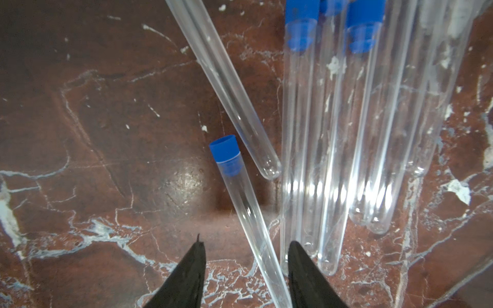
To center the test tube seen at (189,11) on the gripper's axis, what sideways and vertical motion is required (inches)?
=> Left by 1.1 in, up by 4.3 in.
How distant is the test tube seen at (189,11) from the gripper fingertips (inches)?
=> Approx. 4.7 in.
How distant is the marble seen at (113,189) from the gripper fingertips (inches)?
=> Approx. 3.6 in.
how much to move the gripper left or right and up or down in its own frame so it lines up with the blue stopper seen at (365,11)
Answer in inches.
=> Right by 2.2 in, up by 4.2 in.
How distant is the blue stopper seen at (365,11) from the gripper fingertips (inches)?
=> Approx. 5.0 in.
